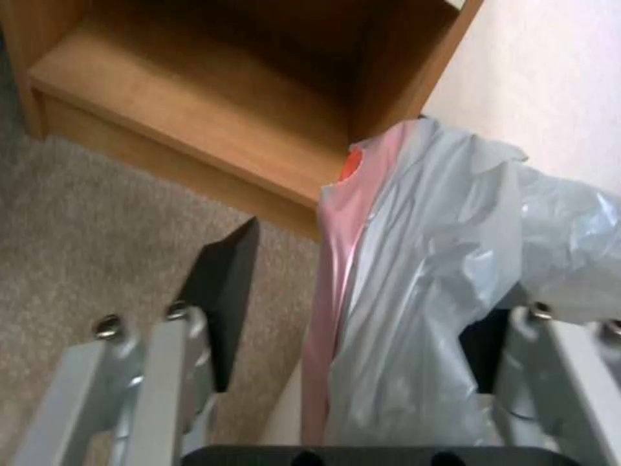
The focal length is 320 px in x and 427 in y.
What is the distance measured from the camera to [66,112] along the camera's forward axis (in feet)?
1.11

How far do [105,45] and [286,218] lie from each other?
259 mm

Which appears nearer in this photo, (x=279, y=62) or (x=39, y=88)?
(x=39, y=88)

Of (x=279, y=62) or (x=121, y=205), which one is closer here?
(x=121, y=205)

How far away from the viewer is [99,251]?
321mm

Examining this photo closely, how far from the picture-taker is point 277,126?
0.41m

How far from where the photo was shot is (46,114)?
34.5cm

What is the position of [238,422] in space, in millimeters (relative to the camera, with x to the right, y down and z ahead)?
(-70, 136, 300)

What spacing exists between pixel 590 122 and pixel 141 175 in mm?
818

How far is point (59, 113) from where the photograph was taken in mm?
342

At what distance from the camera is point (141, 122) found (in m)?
0.34

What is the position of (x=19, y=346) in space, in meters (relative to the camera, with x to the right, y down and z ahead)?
(-0.244, 0.071, 0.261)

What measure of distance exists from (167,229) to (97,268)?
0.07 metres

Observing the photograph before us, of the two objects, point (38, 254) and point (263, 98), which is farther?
point (263, 98)

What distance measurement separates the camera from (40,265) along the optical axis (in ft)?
0.97

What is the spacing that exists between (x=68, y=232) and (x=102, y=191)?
0.05 metres

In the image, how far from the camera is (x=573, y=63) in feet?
1.87

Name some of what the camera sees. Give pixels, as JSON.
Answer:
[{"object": "bag", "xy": [420, 259]}]
